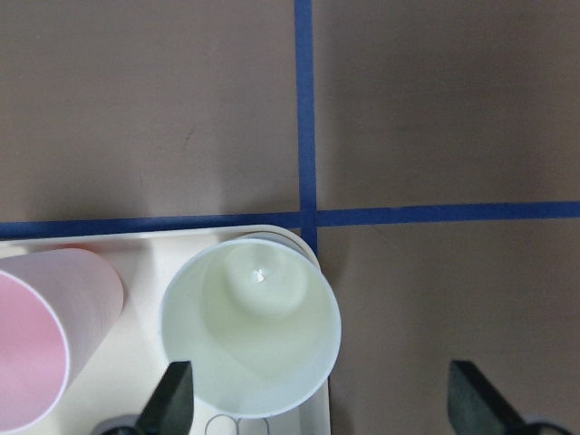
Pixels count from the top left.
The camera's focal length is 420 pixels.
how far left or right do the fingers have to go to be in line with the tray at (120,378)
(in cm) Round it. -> 12 cm left
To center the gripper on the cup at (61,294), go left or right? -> Left
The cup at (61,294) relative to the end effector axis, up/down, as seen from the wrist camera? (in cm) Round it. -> 2 cm up
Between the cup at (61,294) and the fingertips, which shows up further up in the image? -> The cup at (61,294)
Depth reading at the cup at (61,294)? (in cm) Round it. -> 19 cm
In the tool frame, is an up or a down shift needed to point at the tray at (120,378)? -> Down
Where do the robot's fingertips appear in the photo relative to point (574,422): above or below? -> Above
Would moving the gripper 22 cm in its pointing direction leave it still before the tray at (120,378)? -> No
